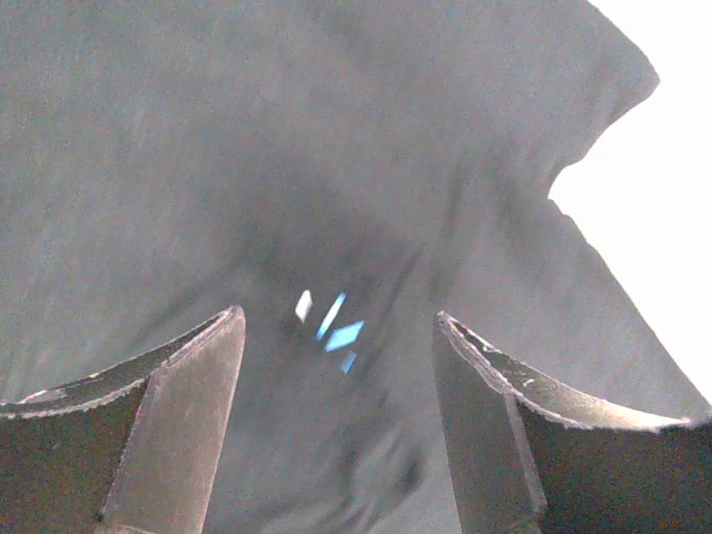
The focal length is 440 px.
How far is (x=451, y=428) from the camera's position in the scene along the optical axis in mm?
120

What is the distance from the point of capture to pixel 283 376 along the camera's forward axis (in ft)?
0.75

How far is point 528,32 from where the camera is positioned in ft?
0.75

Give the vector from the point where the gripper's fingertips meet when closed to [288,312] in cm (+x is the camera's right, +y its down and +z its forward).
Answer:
(-2.7, 0.4, 7.2)

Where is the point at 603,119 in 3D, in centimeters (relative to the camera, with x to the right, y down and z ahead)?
(15.0, -9.1, 26.0)

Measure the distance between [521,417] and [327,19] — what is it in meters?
0.19

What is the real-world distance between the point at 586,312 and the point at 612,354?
4.8cm

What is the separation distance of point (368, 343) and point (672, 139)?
241 millimetres

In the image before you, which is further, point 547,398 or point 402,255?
point 402,255

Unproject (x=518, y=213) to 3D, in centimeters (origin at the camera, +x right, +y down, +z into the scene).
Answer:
(9.7, -3.3, 25.5)

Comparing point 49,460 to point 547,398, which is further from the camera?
point 547,398

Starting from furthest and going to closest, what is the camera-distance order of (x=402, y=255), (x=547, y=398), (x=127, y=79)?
(x=402, y=255)
(x=127, y=79)
(x=547, y=398)

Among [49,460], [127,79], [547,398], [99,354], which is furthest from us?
[99,354]

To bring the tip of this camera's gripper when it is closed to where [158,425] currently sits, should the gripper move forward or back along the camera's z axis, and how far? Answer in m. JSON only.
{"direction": "back", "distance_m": 0.063}

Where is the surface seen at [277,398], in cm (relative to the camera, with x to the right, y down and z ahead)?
(-4.1, 6.9, 23.1)

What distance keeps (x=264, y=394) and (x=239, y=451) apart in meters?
0.04

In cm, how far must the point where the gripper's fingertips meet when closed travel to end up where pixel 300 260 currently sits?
7.5

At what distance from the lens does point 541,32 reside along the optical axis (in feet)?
0.76

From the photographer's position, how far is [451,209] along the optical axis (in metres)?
0.24

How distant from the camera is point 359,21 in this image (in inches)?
7.86

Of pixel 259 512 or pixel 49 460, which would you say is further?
pixel 259 512

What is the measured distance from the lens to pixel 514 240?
259 millimetres

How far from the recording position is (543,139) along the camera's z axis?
24.9 cm

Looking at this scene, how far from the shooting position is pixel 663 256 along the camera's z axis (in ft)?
1.01

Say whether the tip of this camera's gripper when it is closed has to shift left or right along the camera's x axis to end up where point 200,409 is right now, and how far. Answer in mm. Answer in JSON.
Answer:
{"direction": "left", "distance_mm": 33}

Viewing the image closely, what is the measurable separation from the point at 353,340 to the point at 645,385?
0.25 metres

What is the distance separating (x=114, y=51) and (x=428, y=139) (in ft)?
0.48
